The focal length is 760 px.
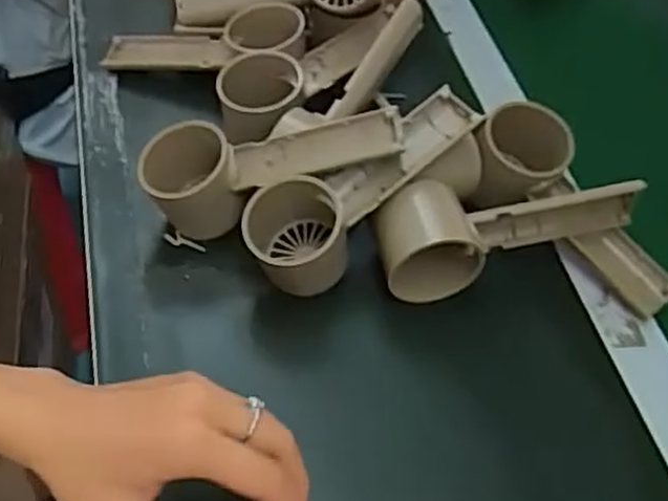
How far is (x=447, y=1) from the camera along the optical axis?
2.329 feet

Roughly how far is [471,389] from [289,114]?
0.680 feet

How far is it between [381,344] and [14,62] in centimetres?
65.5

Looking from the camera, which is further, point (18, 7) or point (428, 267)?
point (18, 7)

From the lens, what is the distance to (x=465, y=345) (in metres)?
0.475

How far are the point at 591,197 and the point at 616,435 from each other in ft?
0.465

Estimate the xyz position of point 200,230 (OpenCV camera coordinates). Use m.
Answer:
(-0.086, -0.013, 0.488)

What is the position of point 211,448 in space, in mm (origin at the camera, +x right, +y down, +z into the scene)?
(-51, 82, 307)

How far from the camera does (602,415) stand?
1.476ft

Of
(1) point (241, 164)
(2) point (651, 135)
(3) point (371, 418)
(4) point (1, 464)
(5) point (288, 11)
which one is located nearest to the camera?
(3) point (371, 418)

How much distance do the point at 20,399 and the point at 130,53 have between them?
350mm

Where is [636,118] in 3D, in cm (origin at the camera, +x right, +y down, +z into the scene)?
(33.0, -14.2, 90.9)

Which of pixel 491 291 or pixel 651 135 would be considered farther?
pixel 651 135

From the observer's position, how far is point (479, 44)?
68.1 centimetres

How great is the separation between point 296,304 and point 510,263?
0.454ft

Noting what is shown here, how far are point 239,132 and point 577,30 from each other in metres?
0.494

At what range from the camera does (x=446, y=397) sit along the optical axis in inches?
17.81

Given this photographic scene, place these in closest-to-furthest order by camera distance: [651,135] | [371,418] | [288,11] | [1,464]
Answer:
[371,418], [288,11], [1,464], [651,135]

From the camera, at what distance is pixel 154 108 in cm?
57.1

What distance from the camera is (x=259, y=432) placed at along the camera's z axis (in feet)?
1.098

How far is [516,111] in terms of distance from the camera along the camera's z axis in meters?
0.514

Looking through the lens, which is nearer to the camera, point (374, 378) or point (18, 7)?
point (374, 378)

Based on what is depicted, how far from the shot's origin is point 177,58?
0.587 metres
